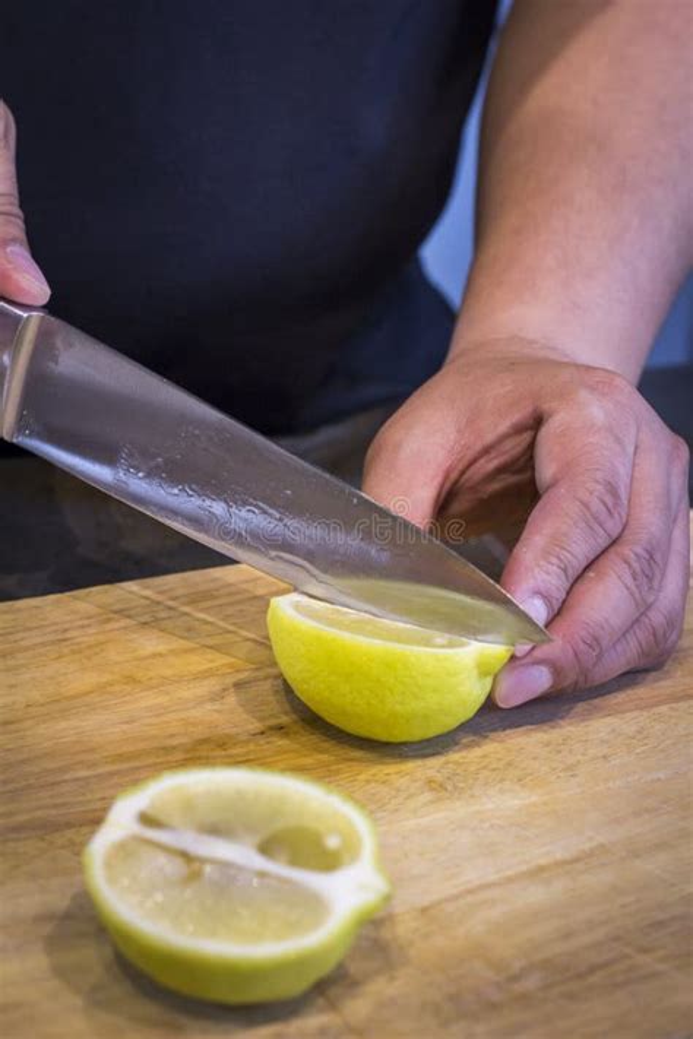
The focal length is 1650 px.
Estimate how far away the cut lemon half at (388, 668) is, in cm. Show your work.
Endpoints: (268, 604), (506, 664)
True size ≈ 7.2 cm
Size in the image = √((506 - 268)² + (664 - 604)²) = 245 px
Depth = focal length · true size / size in the image = 1650 · 7.2 / 245 = 48.5 cm
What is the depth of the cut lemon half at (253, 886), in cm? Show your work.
Endpoints: (84, 882), (388, 884)
True size ≈ 7.4 cm
Size in the image = √((388 - 84)² + (884 - 882)²) = 304 px
Depth = focal length · true size / size in the image = 1650 · 7.4 / 304 = 40.2 cm
